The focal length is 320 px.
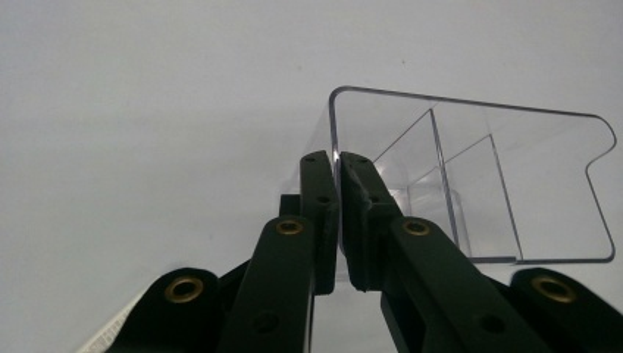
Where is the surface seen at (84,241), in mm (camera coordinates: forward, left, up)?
(175, 126, -36)

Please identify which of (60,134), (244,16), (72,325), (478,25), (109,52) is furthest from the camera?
(478,25)

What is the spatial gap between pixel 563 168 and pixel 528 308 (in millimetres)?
262

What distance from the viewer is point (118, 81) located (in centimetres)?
21.0

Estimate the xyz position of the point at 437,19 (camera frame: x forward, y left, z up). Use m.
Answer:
(0.288, -0.114, 0.143)

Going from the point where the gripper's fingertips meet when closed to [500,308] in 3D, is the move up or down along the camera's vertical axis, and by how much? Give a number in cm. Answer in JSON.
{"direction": "down", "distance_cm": 2.0}

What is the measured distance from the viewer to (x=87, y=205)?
0.18 m

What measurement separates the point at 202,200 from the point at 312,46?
0.480 ft

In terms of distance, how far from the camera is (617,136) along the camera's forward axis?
284 millimetres

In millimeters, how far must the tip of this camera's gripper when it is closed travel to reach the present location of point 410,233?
41

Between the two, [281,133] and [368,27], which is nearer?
[281,133]

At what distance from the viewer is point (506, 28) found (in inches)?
11.93

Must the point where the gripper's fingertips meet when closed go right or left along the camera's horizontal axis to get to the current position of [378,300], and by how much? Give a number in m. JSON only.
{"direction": "right", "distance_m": 0.031}

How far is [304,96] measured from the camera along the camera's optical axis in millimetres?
234

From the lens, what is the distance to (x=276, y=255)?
6.7 centimetres

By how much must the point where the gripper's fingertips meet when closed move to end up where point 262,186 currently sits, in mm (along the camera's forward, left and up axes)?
(93, 42, -4)

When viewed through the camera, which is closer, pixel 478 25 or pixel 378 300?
pixel 378 300

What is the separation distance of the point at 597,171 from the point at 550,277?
0.28 metres

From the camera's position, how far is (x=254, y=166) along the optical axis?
20.8 centimetres

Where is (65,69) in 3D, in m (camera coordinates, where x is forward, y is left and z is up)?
(0.206, 0.160, 0.070)

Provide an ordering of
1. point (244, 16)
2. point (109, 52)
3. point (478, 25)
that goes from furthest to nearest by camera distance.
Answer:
1. point (478, 25)
2. point (244, 16)
3. point (109, 52)

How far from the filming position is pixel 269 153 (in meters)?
0.21

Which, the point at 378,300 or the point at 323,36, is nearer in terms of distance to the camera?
the point at 378,300

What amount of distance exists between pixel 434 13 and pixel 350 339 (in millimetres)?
280

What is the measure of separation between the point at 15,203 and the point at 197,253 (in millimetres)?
102

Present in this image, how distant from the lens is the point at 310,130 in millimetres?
226

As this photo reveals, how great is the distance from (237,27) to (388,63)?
0.403 feet
